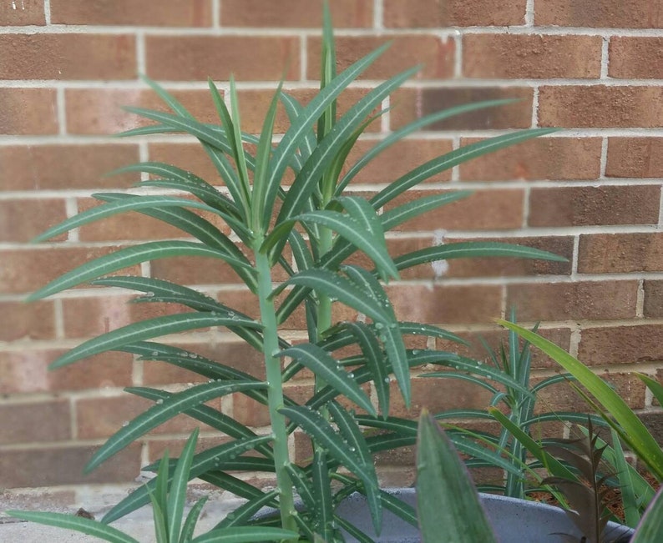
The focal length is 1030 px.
Estimate the actual length of the lance-shaped leaf at 129,261. Answer in a sentence.

Lengthwise, the lance-shaped leaf at 129,261 comes in at around 179 mm.

How long is the red brick at 222,57 from one end to the other? Answer in a sentence.

The real-world length of the red brick at 222,57 comes to approximately 199 mm.

Give your best guess for how wide the thick green stem at 275,391 is. Answer in a sentence.

The estimated width of the thick green stem at 275,391 is 12 mm.

Need depth of the red brick at 222,57 from the camera. Answer in a sentence.

From the viewpoint of this photo, the red brick at 222,57 is 1371 mm away.

